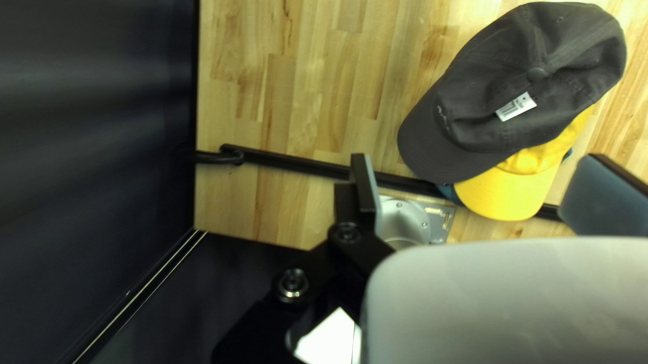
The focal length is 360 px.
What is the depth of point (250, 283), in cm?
90.8
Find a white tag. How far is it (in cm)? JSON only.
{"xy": [523, 102], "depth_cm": 42.7}
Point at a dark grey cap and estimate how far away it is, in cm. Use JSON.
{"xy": [547, 52], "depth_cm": 37.5}
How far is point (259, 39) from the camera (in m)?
0.549
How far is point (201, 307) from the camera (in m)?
0.806
